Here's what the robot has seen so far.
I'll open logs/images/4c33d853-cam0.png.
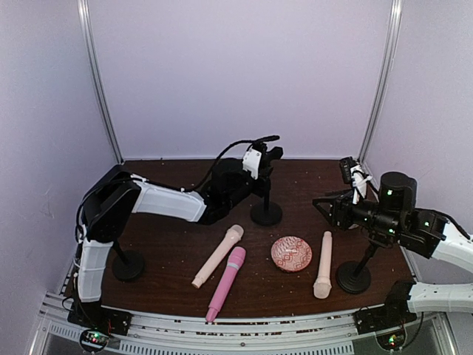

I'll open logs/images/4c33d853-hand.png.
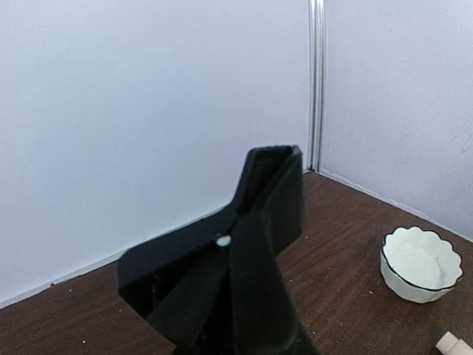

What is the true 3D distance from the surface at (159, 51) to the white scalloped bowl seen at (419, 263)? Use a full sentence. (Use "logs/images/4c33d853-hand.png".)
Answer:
In the real scene, the surface at (159, 51) and the white scalloped bowl seen at (419, 263) are separated by 54.4cm, point to point.
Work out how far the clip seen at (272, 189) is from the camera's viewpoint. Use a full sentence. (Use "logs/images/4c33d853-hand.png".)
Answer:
The distance from the camera to the clip seen at (272, 189) is 8.4cm.
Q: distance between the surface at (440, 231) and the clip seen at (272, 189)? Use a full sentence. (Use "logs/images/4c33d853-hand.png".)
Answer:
The segment joining the surface at (440, 231) and the clip seen at (272, 189) has a length of 49.4cm.
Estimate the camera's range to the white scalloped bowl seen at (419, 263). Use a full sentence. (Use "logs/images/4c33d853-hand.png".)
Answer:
Relative to the camera, the white scalloped bowl seen at (419, 263) sits at a depth of 31.8cm.
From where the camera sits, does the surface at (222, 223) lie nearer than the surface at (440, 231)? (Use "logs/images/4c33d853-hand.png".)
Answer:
yep
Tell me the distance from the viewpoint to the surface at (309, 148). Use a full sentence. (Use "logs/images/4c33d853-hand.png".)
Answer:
The surface at (309, 148) has a depth from the camera of 67.3cm.
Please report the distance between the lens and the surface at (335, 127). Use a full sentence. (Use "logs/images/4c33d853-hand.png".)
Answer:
The distance from the camera to the surface at (335, 127) is 61.4cm.
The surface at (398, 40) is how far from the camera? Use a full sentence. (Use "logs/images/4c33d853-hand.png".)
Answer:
Seen from the camera, the surface at (398, 40) lies at a depth of 39.6cm.
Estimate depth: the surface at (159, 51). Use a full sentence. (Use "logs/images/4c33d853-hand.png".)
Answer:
The surface at (159, 51) sits 35.3cm from the camera.
